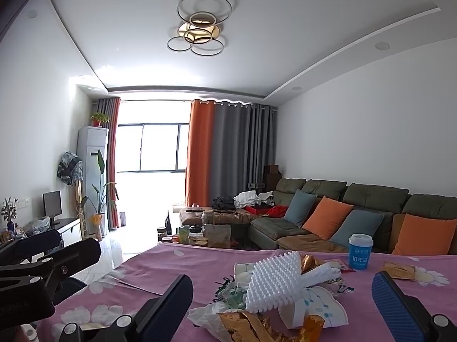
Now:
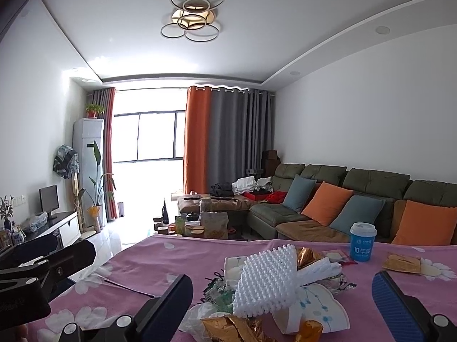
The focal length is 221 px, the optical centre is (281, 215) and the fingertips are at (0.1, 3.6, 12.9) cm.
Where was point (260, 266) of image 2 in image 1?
[269, 269]
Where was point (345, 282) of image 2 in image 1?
[344, 286]
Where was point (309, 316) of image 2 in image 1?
[313, 312]
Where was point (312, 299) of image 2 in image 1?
[314, 298]
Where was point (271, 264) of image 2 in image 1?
[279, 267]
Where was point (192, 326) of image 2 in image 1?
[208, 320]
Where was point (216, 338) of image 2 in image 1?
[231, 329]
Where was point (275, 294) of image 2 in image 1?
[283, 291]
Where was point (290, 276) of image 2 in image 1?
[295, 277]
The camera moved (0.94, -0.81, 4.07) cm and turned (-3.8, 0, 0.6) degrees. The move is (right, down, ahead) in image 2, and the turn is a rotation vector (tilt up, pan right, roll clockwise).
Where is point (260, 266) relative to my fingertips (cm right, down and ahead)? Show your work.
Same point in image 1: (269, 269)
Lens distortion: small
With the camera's turn undone = (269, 269) rotated by (3.8, 0, -0.6) degrees = (270, 254)
Shift in y = 254 - 266 = -12 px
Pixels from centre = 254 - 215 = 39 px
Depth = (focal length * move down - pixels from centre * move ahead) / shift = (221 * (-0.81) - 39 * 4.07) / (-12) = (-179.01 - 158.73) / (-12) = -337.74 / (-12) = 28.1 cm
Right of the camera ≈ -2.7 cm
Down from the camera ≈ 6.7 cm
Offset = (right, down, depth) - fingertips = (-2.7, 6.7, 28.1) - (0.1, 3.6, 12.9) = (-2.8, 3.1, 15.2) cm
Between the fingers? no
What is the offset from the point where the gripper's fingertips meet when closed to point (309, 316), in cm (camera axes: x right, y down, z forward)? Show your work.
Same point in image 1: (313, 312)
Lens distortion: small
With the camera's turn undone = (313, 312) rotated by (3.8, 0, -0.6) degrees = (313, 295)
Shift in y = 295 - 316 = -21 px
Pixels from centre = 295 - 215 = 80 px
Depth = (focal length * move down - pixels from centre * move ahead) / shift = (221 * (-0.81) - 80 * 4.07) / (-21) = (-179.01 - 325.6) / (-21) = -504.61 / (-21) = 24.0 cm
Right of the camera ≈ 3.3 cm
Down from the camera ≈ 12.0 cm
Offset = (right, down, depth) - fingertips = (3.3, 12.0, 24.0) - (0.1, 3.6, 12.9) = (3.2, 8.4, 11.1) cm
Between the fingers? no
